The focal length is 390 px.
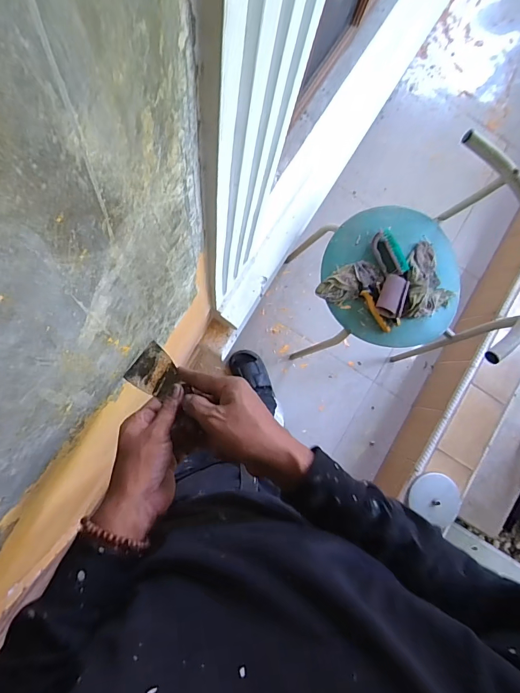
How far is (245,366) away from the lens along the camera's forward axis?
52.07 inches

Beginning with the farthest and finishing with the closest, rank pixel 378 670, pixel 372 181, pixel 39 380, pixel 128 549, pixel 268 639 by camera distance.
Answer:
pixel 372 181, pixel 128 549, pixel 39 380, pixel 268 639, pixel 378 670

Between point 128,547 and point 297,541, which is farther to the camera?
point 128,547

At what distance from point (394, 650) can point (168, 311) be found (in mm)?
440

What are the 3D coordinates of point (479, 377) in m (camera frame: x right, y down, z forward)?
(0.703, 0.100, 1.234)

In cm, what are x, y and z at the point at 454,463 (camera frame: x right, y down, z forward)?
(60.5, 36.4, 119.9)

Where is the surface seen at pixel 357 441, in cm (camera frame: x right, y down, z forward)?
(35.4, 34.6, 139.7)

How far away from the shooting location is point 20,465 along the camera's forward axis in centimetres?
32.8

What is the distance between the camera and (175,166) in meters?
0.276

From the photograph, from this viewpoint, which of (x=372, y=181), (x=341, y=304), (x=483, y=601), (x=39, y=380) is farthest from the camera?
(x=372, y=181)

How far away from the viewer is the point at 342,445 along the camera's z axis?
4.588ft

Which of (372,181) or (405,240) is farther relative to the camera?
(372,181)

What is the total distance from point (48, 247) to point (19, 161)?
53mm

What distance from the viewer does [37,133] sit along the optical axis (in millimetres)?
142

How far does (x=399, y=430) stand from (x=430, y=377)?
0.224m

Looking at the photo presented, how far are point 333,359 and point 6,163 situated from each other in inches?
52.27

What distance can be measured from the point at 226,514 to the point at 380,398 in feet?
3.770

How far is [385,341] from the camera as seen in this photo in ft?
3.318

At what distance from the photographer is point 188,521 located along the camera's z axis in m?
0.386

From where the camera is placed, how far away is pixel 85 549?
34.4cm

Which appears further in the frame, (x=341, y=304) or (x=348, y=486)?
(x=341, y=304)

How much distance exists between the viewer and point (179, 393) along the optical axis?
0.431m

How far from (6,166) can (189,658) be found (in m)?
0.274
